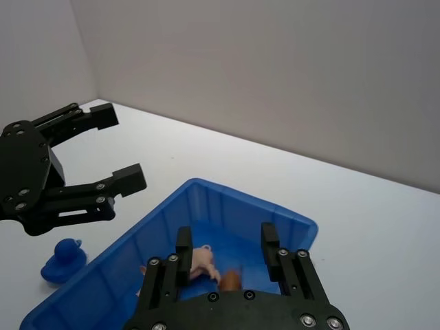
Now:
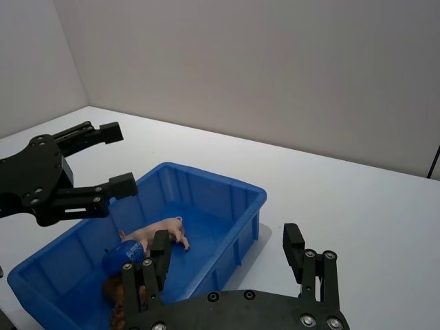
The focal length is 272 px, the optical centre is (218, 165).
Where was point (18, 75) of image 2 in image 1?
[26, 65]
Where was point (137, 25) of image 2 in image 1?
[158, 15]
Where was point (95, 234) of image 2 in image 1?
[119, 266]
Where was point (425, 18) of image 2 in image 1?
out of view
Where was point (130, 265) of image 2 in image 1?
on the gripper
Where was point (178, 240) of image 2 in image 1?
[212, 277]
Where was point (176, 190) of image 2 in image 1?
[205, 209]
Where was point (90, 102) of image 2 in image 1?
[100, 94]
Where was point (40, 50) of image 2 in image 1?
[50, 38]
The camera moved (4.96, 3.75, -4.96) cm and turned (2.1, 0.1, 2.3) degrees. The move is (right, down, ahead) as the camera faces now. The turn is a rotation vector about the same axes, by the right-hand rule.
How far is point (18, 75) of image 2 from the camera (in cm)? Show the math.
In image 1: (26, 65)
Lens distortion: small
With the camera's turn undone = (26, 65) rotated by (-2.1, -0.1, -2.3) degrees = (24, 84)
Disparity in y = 84 - 75 = 9 px, too small to triangulate
Depth: about 71.3 cm
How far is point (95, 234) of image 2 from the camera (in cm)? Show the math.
In image 1: (119, 266)
Lens distortion: small
With the camera's turn undone = (119, 266) rotated by (-2.1, -0.1, -2.3) degrees = (121, 282)
Disparity in y = 282 - 234 = 48 px
Pixels from centre = 282 - 165 = 117 px
Depth = (focal length * move down - pixels from centre * move ahead) / disparity = (272 * 3.75 - 117 * (-4.96)) / 48 = (1020 - (-580.32)) / 48 = 1600.32 / 48 = 33.3 cm
